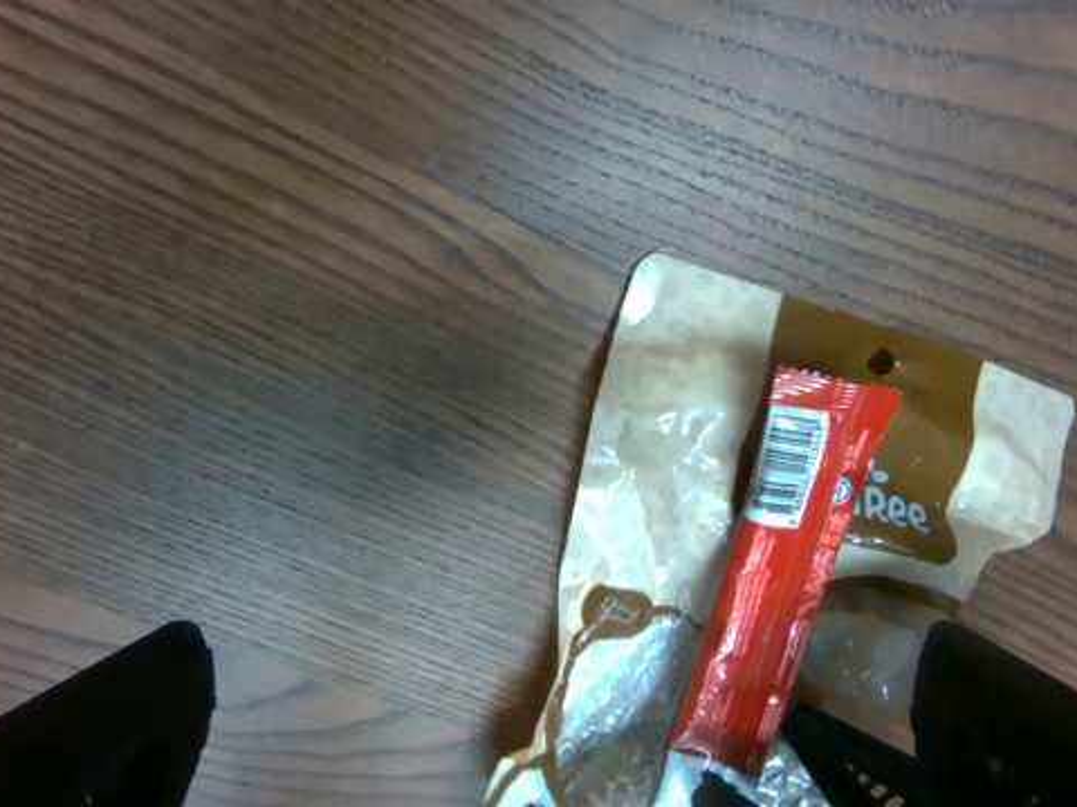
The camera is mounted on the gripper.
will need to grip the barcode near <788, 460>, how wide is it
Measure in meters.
0.015 m.

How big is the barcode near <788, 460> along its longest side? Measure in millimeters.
32 mm.

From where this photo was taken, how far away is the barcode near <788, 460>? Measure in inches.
7.5 in.

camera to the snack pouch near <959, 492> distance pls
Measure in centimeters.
22.0 cm.

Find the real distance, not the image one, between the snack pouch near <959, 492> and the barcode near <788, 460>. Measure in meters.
0.069 m.

